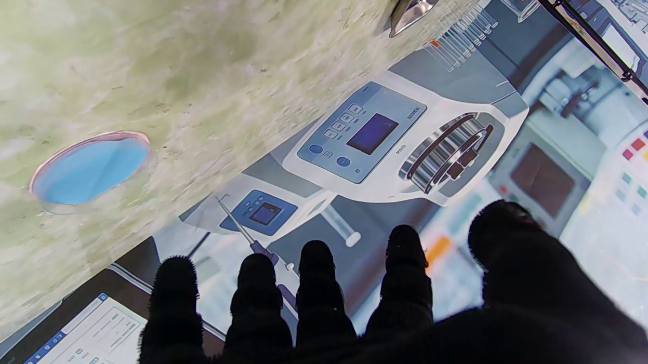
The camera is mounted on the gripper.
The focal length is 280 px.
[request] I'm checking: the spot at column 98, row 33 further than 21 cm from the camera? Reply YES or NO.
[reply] NO
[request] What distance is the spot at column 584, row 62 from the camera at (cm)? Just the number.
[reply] 97.4
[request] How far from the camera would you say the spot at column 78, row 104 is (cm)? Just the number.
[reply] 17.0
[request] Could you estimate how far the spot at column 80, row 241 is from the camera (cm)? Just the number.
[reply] 31.6
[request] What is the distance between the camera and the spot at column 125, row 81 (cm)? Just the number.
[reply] 18.2
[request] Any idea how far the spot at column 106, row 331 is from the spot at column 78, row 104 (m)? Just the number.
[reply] 0.509
